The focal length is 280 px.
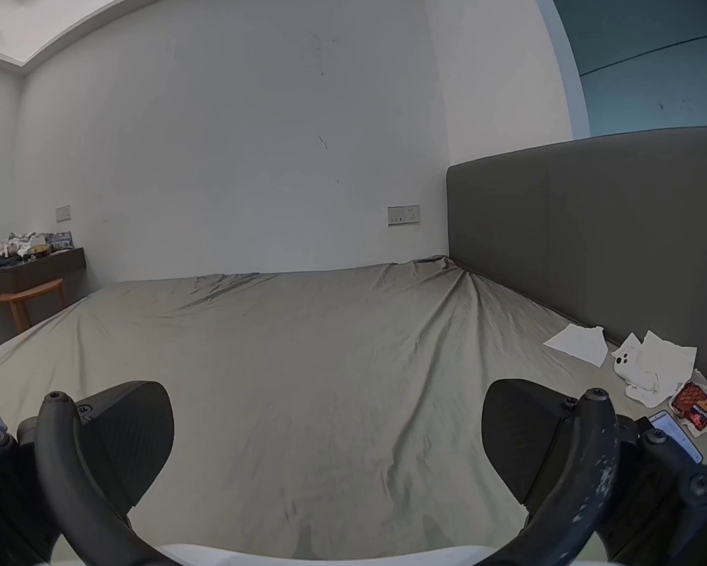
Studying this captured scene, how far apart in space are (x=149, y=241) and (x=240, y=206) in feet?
1.979

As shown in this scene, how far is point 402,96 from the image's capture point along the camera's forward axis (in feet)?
4.016

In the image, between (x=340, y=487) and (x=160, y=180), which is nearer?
(x=340, y=487)

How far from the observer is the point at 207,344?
687 mm

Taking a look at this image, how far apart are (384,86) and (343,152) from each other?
0.442 metres

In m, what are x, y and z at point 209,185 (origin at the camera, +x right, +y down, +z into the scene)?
(-0.744, -0.490, 1.227)

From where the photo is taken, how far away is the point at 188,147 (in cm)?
114.7

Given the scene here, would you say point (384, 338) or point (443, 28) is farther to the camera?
point (443, 28)

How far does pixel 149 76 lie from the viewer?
0.966m

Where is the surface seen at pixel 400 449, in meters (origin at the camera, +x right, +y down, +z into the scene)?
(0.076, 0.257, 0.376)

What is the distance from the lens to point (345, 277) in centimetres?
127.9

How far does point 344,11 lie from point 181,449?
6.359 ft

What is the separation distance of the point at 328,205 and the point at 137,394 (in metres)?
1.351

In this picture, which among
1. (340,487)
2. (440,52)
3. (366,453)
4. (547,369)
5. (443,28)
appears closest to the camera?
(340,487)

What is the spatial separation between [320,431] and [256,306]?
637 millimetres

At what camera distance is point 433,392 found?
497 mm

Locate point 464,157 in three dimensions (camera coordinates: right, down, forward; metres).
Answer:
(0.564, -0.601, 1.200)

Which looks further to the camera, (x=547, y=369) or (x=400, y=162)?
(x=400, y=162)

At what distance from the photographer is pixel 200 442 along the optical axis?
14.45 inches

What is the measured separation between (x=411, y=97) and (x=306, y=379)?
56.24 inches

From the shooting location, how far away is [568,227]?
60.9 cm

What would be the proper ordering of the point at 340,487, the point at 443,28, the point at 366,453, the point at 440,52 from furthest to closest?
the point at 440,52 → the point at 443,28 → the point at 366,453 → the point at 340,487

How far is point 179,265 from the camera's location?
1319 mm
